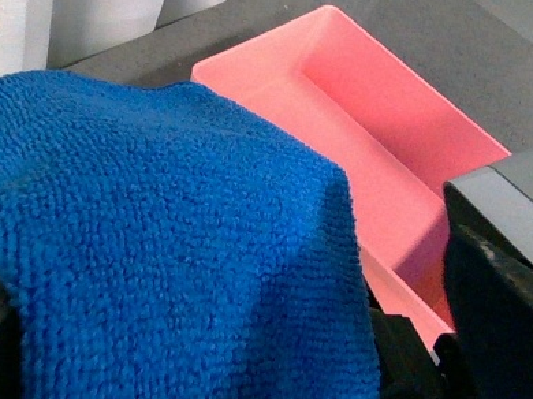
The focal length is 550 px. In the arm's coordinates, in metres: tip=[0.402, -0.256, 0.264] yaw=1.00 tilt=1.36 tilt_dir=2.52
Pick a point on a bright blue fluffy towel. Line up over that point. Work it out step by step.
Bright blue fluffy towel: pixel (167, 241)
Spot straight below the gripper: (246, 248)
Error right in the picture ≈ -0.016 m
Error up in the picture ≈ -0.005 m
Picture right, in the arm's axes = (cos(yaw), sin(yaw)) = (cos(1.00), sin(1.00)) = (0.540, 0.841)
Picture up, in the arm's axes = (-sin(yaw), cos(yaw)) = (-0.841, 0.540)
Move = error right × picture right + error up × picture up = -0.016 × (0.540, 0.841) + (-0.005) × (-0.841, 0.540) = (-0.004, -0.016) m
Target = tip + move = (0.402, -0.256) + (-0.004, -0.016) = (0.398, -0.272) m
Distance to move = √((-0.004)² + (-0.016)²) = 0.016 m
Lined up before the move (within 0.02 m)? 0.016 < 0.02, so yes
